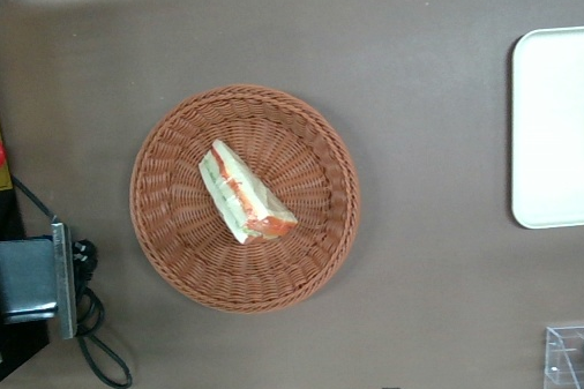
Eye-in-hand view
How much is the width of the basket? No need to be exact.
295 millimetres

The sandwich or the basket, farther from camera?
The basket

